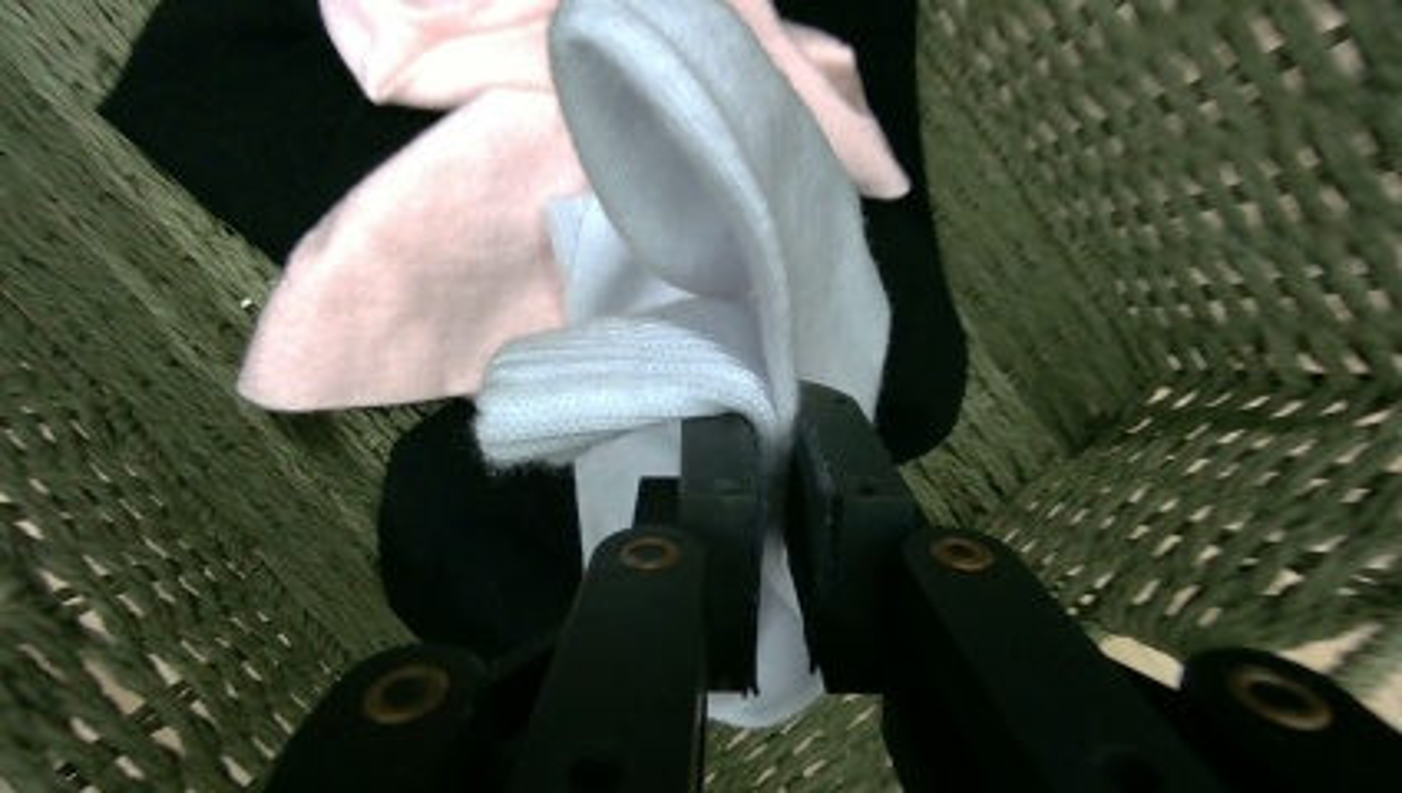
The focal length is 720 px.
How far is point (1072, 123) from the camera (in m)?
0.192
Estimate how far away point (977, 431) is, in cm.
22.7
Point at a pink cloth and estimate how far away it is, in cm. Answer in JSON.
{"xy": [421, 279], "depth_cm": 17.2}
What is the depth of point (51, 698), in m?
0.125
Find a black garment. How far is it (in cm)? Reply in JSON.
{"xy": [481, 533], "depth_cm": 20.1}
